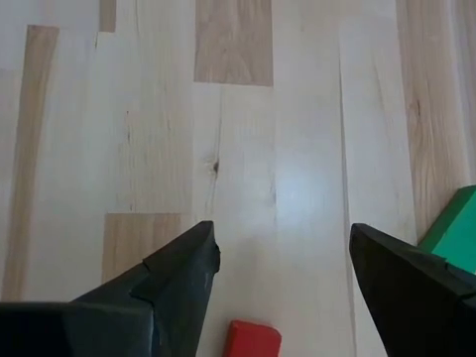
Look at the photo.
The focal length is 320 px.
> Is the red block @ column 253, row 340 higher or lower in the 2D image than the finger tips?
lower
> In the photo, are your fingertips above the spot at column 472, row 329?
yes
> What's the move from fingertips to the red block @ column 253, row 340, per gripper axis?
1.2 centimeters to the left, 6.9 centimeters down and 2.0 centimeters forward
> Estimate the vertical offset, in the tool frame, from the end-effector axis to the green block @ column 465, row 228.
3.5 centimeters down
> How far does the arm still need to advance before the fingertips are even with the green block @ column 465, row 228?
6.7 centimeters
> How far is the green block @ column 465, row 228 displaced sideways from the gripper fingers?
10.9 centimeters to the right
